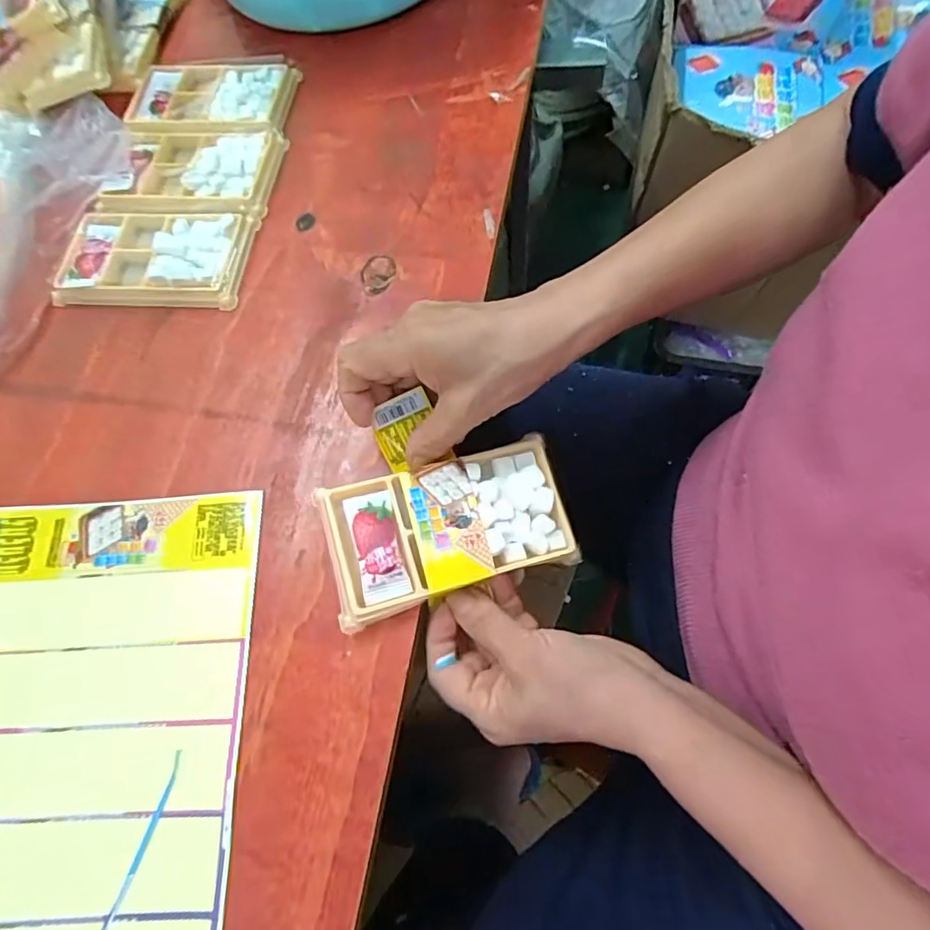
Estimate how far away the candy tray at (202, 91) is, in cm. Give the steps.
Edges: (133, 95), (295, 94)
True size ~ 13.1 cm
Size in pixels = sqrt((295 - 133)**2 + (95 - 94)**2) = 162 px
Focal length ~ 550 px
Distance = focal length * true size / size in pixels = 550 * 13.1 / 162 = 44.5 cm
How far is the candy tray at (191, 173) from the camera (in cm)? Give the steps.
Edges: (100, 194), (269, 200)
True size ~ 12.8 cm
Size in pixels = sqrt((269 - 100)**2 + (200 - 194)**2) = 169 px
Distance = focal length * true size / size in pixels = 550 * 12.8 / 169 = 41.7 cm
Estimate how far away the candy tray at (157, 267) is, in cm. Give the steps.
Edges: (63, 256), (247, 260)
True size ~ 13.2 cm
Size in pixels = sqrt((247 - 63)**2 + (260 - 256)**2) = 184 px
Distance = focal length * true size / size in pixels = 550 * 13.2 / 184 = 39.5 cm
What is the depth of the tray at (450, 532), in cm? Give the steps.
Edges: (331, 563), (557, 493)
True size ~ 13.2 cm
Size in pixels = sqrt((557 - 331)**2 + (563 - 493)**2) = 237 px
Distance = focal length * true size / size in pixels = 550 * 13.2 / 237 = 30.6 cm
